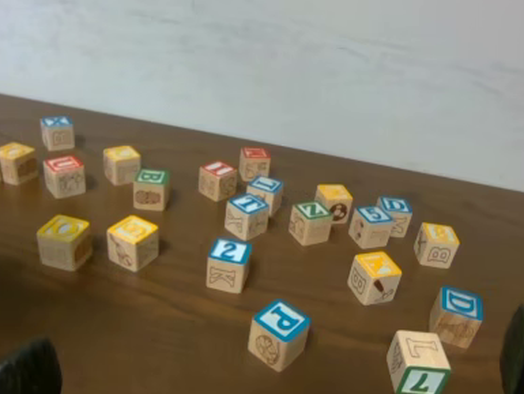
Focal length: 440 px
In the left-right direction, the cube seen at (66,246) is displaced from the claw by 16.4 cm left.
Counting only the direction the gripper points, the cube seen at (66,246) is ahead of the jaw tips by 22.4 cm.
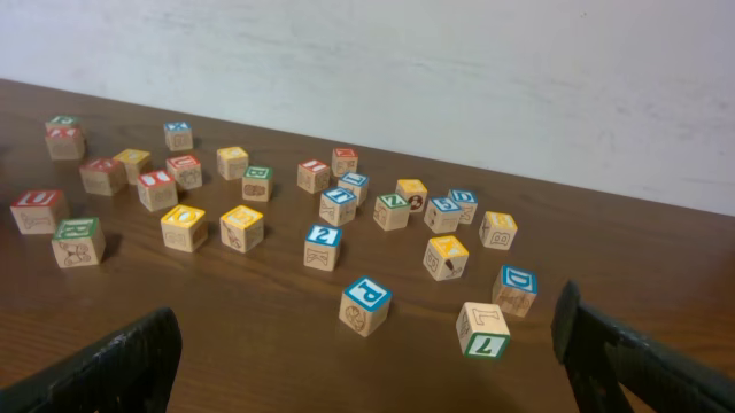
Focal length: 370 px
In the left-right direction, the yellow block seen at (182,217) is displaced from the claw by 17.2 cm left.
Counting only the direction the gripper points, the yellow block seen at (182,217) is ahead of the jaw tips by 23.8 cm.
